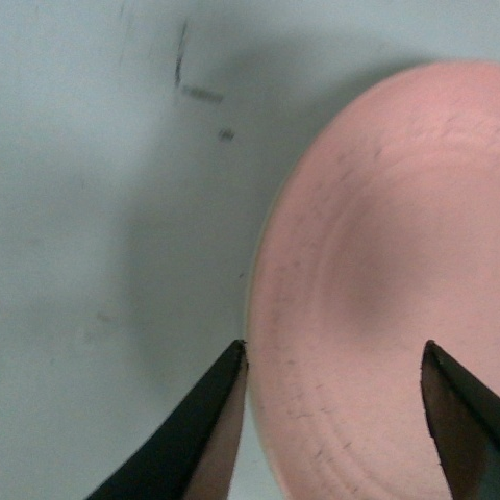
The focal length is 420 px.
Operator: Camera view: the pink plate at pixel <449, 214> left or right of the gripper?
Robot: Right, that's it.
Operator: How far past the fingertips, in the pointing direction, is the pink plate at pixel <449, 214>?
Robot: 0.104 metres forward.
